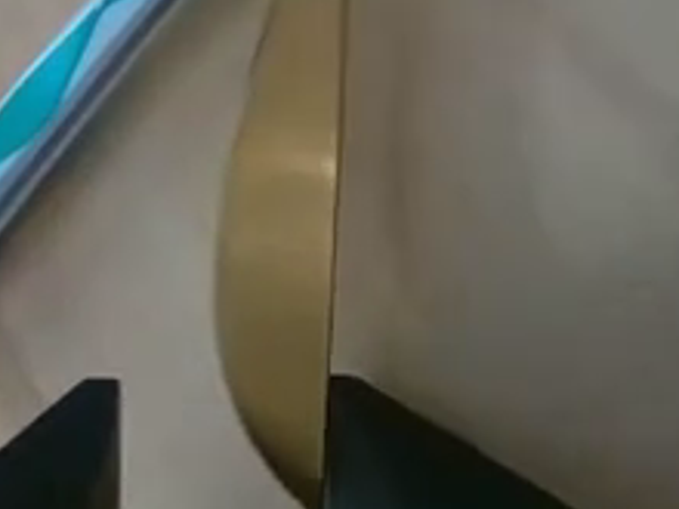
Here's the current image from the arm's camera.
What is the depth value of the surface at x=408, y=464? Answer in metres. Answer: 0.084 m.
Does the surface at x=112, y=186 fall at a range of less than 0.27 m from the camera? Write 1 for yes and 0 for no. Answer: 1
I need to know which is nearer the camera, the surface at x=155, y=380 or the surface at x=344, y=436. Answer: The surface at x=344, y=436.
